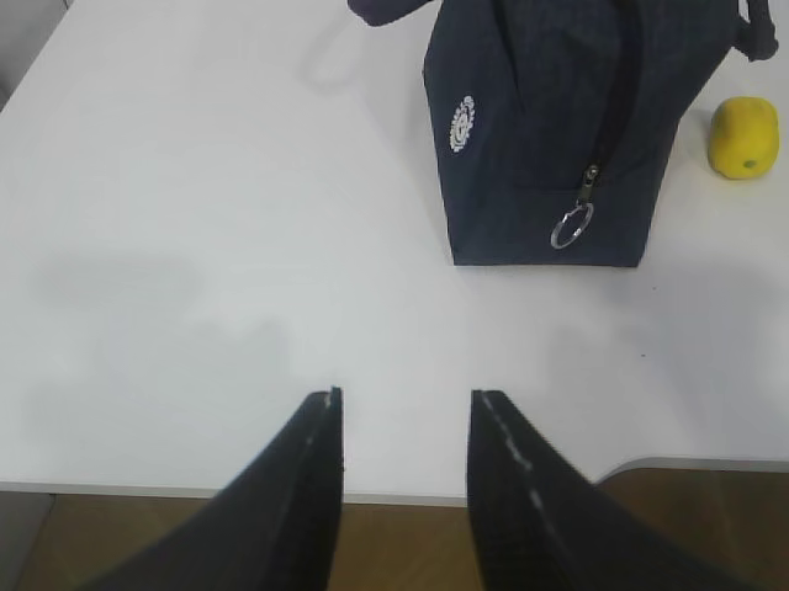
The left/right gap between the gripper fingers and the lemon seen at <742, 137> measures twenty-five centimetres right.
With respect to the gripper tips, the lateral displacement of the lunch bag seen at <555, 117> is eight centimetres right.
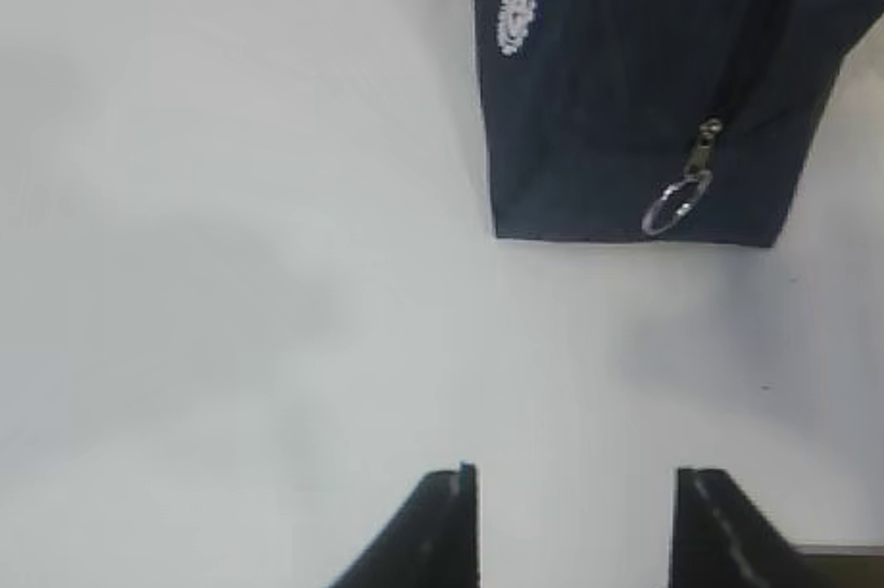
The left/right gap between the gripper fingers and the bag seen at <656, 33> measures three centimetres right.
